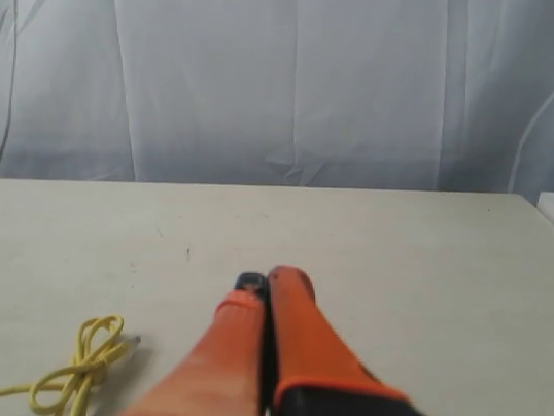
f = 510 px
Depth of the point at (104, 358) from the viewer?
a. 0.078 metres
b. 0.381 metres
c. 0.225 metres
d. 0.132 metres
b.
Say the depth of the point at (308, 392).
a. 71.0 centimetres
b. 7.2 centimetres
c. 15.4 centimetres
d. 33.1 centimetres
b.
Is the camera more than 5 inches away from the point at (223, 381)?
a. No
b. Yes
a.
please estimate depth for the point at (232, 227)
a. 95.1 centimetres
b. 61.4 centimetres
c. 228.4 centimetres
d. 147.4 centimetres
b.
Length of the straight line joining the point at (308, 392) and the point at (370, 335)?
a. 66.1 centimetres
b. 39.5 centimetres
b.
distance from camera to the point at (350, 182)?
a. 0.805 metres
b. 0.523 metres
a.
